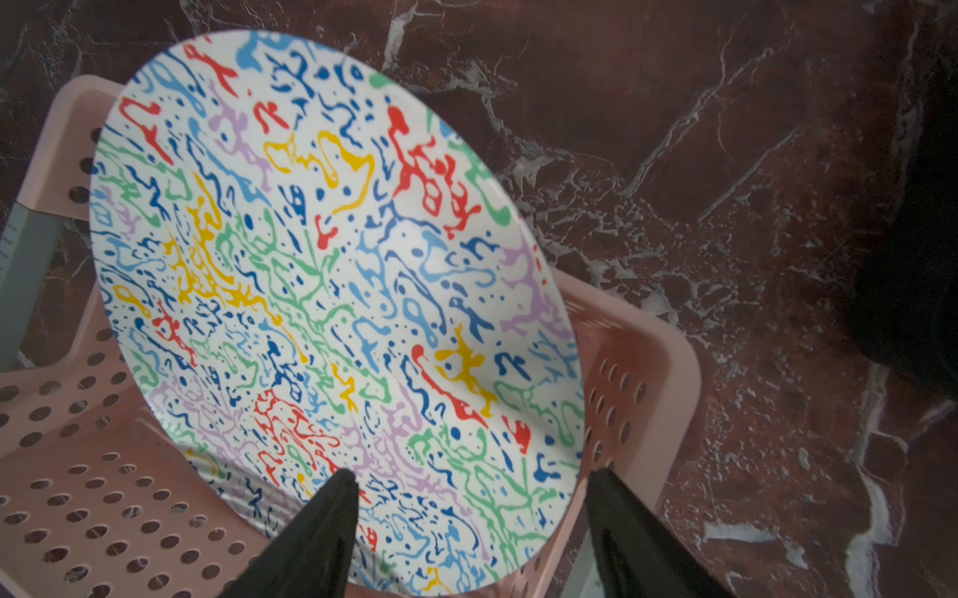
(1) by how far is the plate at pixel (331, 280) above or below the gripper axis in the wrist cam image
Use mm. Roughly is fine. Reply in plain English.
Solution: To line the gripper up with the plate at pixel (331, 280) in its own frame, it must move 32 mm up.
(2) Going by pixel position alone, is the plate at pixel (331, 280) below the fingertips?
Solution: No.
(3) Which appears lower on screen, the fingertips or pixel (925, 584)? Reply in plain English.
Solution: In the frame, pixel (925, 584) appears lower than the fingertips.
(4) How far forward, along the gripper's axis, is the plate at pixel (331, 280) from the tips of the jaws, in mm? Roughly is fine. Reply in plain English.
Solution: The plate at pixel (331, 280) lies ahead of the gripper tips, along the gripper axis, by 60 mm.
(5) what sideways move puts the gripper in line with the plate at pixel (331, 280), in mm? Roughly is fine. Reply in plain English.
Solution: Laterally, the plate at pixel (331, 280) lies away from the gripper tips by 57 mm to the left.
